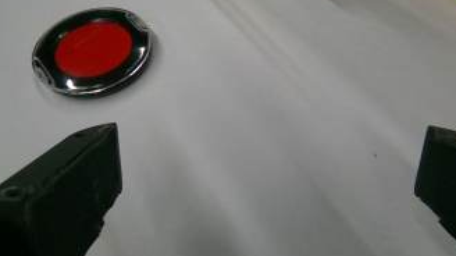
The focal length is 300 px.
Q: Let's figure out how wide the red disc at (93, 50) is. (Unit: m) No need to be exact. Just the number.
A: 0.04
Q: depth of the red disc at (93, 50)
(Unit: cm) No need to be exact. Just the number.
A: 16
